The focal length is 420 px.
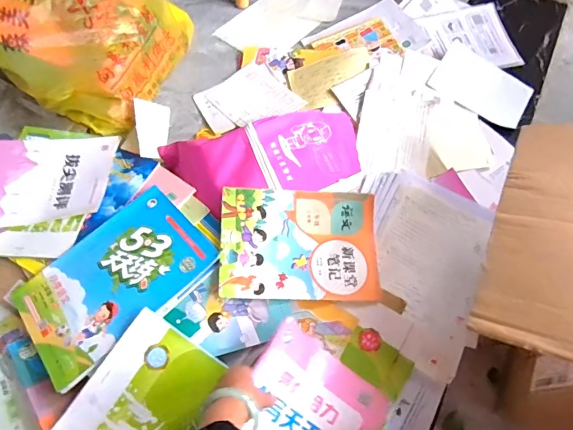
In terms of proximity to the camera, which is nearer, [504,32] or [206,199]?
[206,199]

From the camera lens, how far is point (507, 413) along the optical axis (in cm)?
68.2

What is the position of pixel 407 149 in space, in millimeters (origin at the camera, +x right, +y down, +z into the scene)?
(241, -132, 843)

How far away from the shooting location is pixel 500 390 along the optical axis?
2.298ft

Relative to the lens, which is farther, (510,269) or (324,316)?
(324,316)

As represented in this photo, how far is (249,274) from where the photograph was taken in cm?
66.0

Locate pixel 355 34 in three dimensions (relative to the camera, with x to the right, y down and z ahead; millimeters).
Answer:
(167, -435, 1018)

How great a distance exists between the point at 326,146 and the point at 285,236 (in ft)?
0.621

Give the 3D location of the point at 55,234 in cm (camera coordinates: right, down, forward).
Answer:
(-41.9, 3.5, 76.6)

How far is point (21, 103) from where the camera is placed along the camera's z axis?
36.50 inches

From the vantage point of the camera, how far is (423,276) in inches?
28.82

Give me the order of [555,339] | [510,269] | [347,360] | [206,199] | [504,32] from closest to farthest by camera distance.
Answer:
1. [555,339]
2. [510,269]
3. [347,360]
4. [206,199]
5. [504,32]

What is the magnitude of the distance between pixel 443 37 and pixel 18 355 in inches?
43.14

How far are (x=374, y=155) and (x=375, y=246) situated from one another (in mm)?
206

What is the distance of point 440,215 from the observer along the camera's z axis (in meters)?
0.755

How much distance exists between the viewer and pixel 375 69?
0.925 metres

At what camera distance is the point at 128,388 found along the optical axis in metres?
0.591

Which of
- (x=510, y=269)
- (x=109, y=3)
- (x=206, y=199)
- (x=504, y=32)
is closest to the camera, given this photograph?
(x=510, y=269)

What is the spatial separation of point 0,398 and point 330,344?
0.500 meters

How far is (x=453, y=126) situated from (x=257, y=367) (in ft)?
2.096

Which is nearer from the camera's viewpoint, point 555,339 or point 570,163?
point 555,339

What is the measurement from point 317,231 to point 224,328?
0.219 metres

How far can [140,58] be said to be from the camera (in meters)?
0.883
